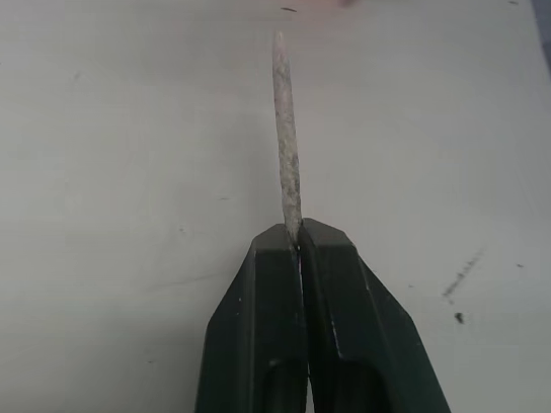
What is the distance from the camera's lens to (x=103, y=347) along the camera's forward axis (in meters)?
0.097

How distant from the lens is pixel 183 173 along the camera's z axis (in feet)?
0.394

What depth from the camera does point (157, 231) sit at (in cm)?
11.2

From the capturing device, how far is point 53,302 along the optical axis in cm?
10.1

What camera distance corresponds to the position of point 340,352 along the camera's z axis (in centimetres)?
5.9

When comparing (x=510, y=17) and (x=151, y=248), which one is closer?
(x=151, y=248)

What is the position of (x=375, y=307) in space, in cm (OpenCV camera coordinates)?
(1.6, 1.7, 6.6)

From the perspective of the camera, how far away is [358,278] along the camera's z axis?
0.229 feet

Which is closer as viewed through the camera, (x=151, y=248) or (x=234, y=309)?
(x=234, y=309)

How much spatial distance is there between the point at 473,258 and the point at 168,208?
0.299ft

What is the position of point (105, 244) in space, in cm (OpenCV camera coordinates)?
(-4.7, 1.1, 10.9)

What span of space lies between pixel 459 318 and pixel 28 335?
11.3 centimetres

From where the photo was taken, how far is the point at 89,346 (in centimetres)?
9.7

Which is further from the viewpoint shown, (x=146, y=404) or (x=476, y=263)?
(x=476, y=263)

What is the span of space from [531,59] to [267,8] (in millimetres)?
112

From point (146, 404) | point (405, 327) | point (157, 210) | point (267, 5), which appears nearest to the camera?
point (405, 327)

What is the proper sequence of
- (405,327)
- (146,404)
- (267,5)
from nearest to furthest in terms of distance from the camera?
(405,327) < (146,404) < (267,5)

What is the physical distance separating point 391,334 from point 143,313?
0.066 m

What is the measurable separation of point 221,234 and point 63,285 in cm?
4.4

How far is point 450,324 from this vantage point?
110 millimetres

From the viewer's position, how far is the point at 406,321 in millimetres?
66

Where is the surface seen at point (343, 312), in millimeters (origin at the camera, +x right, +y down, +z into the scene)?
(11, 17, 64)
